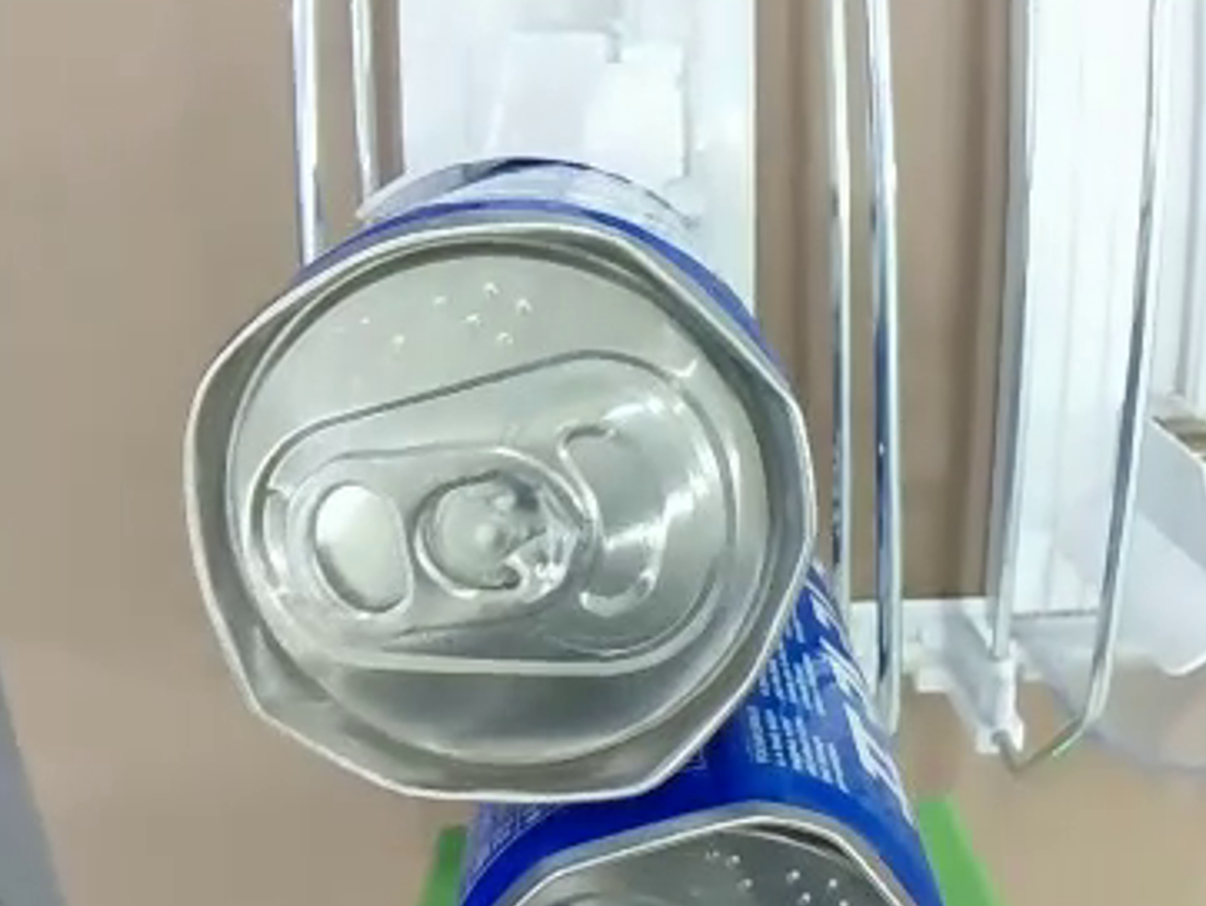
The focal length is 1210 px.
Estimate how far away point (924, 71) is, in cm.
21.4
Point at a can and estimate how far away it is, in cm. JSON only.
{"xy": [501, 484], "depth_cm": 9.5}
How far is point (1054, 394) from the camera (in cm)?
23.1
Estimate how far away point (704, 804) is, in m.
0.108
